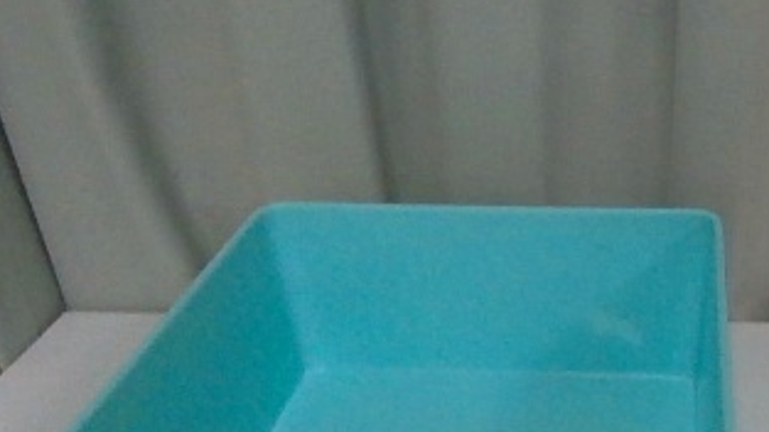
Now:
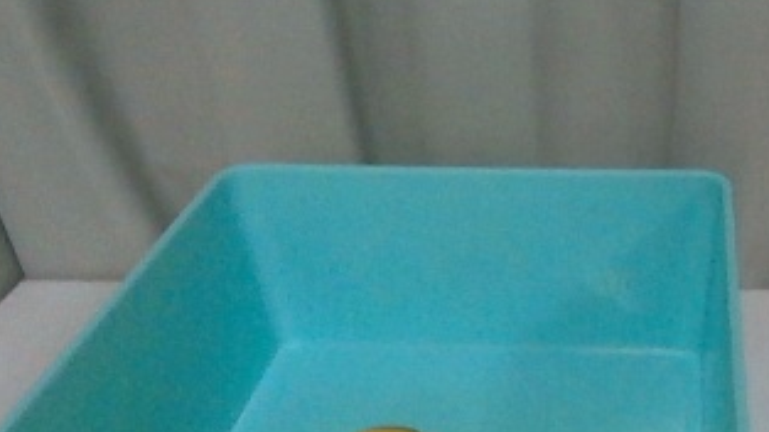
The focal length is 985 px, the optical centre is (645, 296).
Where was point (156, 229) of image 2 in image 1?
[194, 263]
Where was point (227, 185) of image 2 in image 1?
[264, 221]
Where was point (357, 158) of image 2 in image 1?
[380, 196]
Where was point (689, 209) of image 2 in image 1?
[681, 246]
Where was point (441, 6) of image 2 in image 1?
[456, 62]
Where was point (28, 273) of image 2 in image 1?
[71, 305]
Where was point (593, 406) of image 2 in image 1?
[593, 427]
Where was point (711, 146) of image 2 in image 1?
[702, 188]
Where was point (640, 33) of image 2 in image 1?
[637, 86]
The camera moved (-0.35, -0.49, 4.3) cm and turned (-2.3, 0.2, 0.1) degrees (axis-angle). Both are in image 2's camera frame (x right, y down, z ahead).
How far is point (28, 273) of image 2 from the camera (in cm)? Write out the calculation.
Match in image 1: (71, 305)
Lens distortion: too large to triangulate
Depth by eye ≈ 56.4 cm
